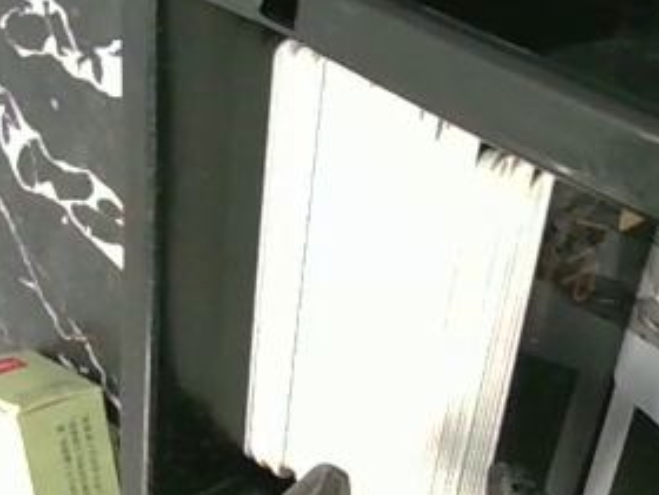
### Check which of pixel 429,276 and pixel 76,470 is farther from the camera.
It's pixel 76,470.

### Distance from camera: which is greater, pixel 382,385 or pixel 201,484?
Pixel 201,484 is deeper.

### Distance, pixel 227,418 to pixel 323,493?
About 7.2 cm, straight-line.

